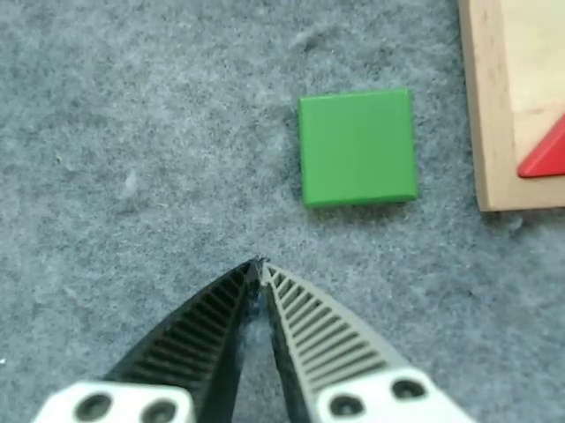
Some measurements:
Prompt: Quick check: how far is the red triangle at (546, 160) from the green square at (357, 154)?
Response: 0.054 m.

